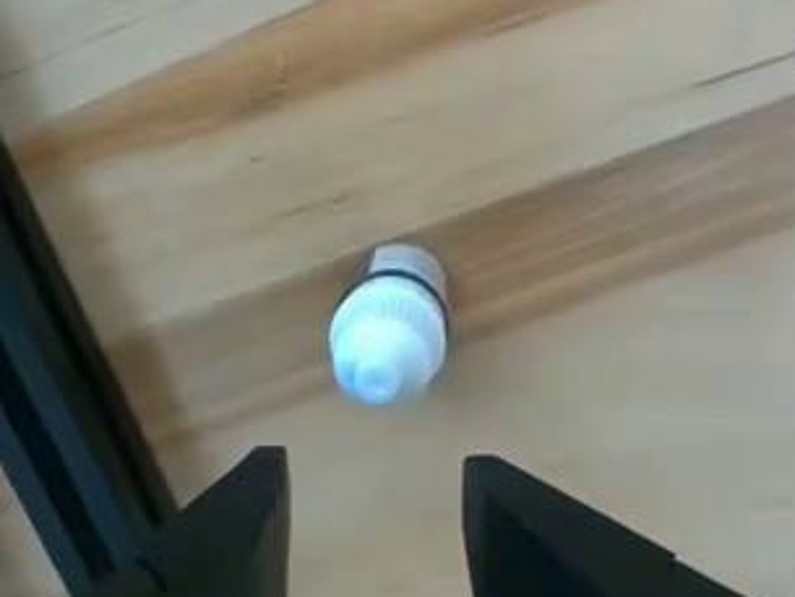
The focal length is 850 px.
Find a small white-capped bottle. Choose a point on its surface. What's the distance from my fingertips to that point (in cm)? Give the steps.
Where the fingertips would meet: pixel (377, 487), depth ~ 11.0 cm
Small white-capped bottle: pixel (389, 337), depth ~ 12.1 cm
Ahead = object depth - fingertip depth = 12.1 - 11.0 = 1.1 cm
Right of the fingertips ~ 0.3 cm
Down from the fingertips ~ -1.9 cm
Distance = sqrt(ahead**2 + right**2 + down**2) = sqrt(1.1**2 + 0.3**2 + (-1.9)**2) = 2.2 cm
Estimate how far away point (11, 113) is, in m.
0.161
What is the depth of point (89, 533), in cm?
16.7
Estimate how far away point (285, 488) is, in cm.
9.9
